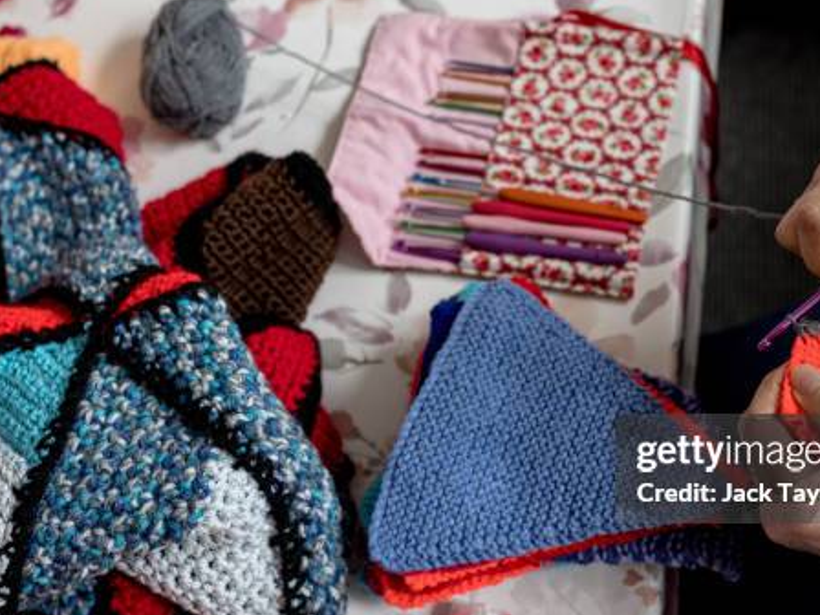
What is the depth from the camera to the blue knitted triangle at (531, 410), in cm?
66.9
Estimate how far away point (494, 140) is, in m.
0.866
